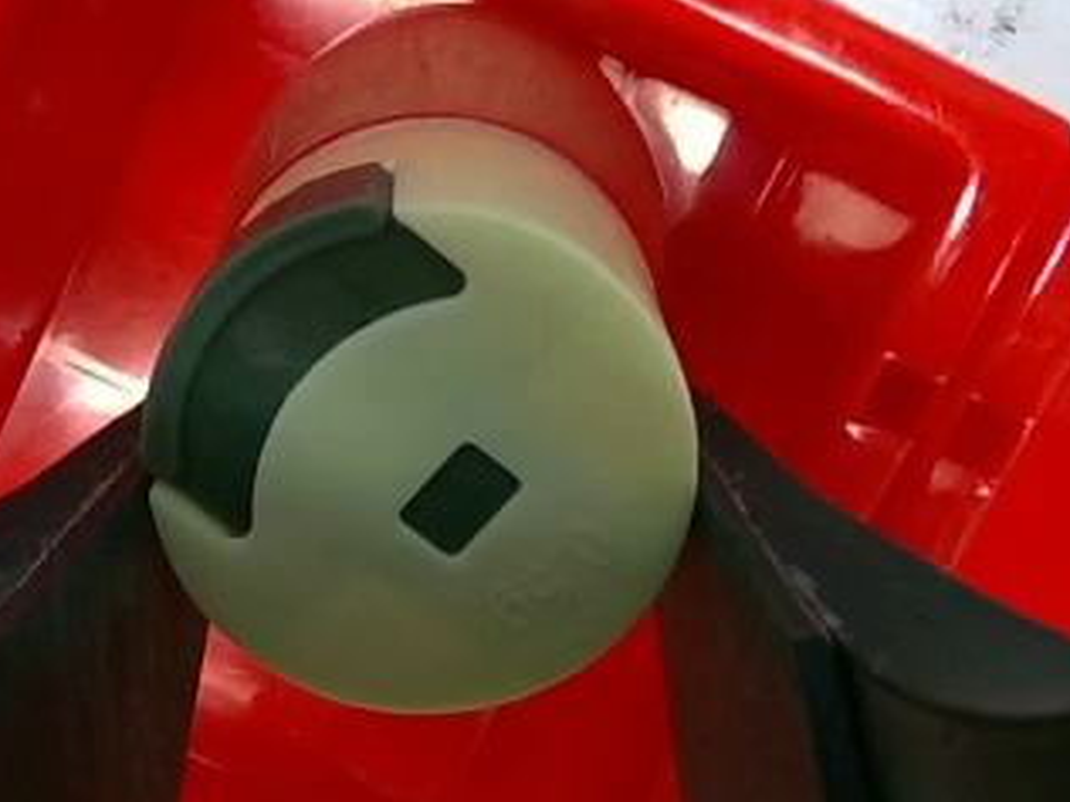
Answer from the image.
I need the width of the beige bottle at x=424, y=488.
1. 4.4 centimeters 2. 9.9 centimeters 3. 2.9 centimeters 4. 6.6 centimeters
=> 1
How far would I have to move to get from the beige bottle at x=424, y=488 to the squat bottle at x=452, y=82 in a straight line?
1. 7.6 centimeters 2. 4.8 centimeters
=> 2
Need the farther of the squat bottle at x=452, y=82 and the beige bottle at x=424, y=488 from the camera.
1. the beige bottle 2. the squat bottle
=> 2
